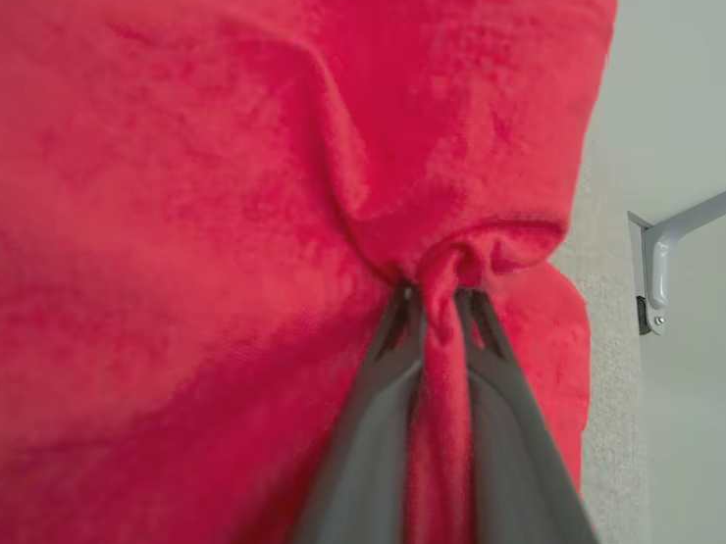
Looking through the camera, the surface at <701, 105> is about 567mm away.
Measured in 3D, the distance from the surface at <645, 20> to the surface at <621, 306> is 424mm.
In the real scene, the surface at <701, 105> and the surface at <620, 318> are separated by 497mm, point to point.
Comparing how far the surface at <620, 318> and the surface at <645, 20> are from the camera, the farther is the surface at <645, 20>.
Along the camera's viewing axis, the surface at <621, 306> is 259mm out.
